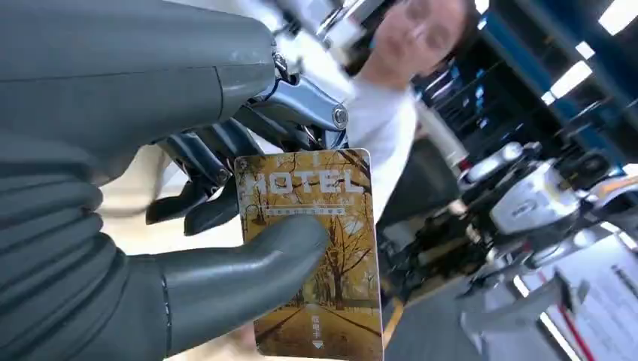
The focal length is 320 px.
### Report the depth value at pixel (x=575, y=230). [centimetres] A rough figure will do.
133cm

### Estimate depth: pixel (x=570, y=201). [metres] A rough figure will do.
1.31m

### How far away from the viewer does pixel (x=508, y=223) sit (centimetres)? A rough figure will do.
142cm

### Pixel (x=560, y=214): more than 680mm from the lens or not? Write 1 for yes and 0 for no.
1

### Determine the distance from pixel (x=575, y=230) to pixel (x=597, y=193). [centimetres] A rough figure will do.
17cm

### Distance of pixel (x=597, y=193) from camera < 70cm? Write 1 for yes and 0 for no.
0

